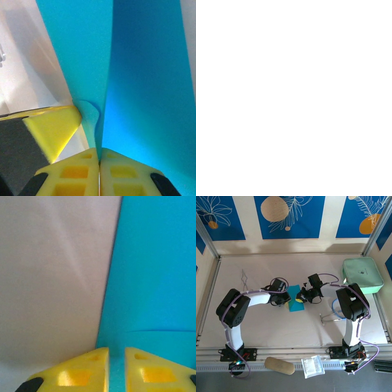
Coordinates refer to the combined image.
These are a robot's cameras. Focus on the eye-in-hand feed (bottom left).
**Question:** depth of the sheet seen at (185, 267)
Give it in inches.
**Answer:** Roughly 4.1 inches.

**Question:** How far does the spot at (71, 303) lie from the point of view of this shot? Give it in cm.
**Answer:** Approximately 7.7 centimetres.

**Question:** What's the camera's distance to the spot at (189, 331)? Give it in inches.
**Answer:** The camera is 4.8 inches from the spot at (189, 331).

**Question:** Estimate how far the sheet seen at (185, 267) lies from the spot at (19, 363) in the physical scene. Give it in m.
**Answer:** They're about 0.094 metres apart.

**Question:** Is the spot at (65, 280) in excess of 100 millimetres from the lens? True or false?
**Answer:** False.

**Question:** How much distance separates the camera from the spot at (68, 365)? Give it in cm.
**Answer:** Somewhere near 7.4 centimetres.

